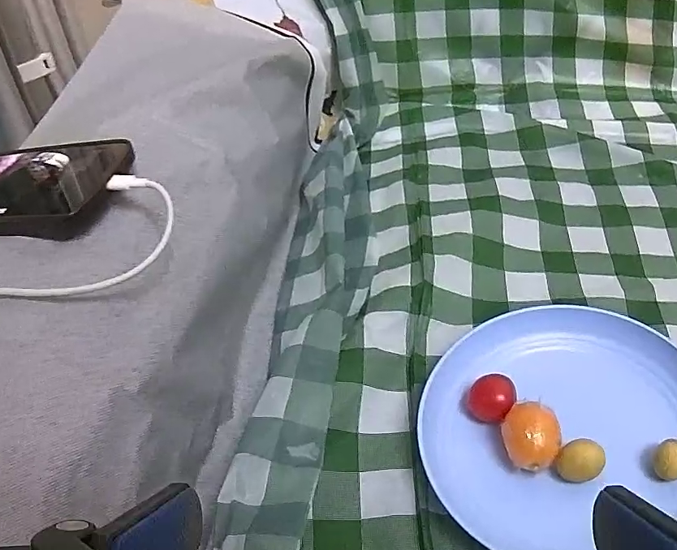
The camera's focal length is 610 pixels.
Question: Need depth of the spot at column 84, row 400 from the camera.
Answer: around 258 mm

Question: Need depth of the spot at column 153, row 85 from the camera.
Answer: around 425 mm

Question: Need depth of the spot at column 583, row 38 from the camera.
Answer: around 612 mm

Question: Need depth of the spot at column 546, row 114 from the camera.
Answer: around 616 mm

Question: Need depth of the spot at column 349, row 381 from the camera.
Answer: around 379 mm

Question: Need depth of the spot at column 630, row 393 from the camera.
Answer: around 357 mm

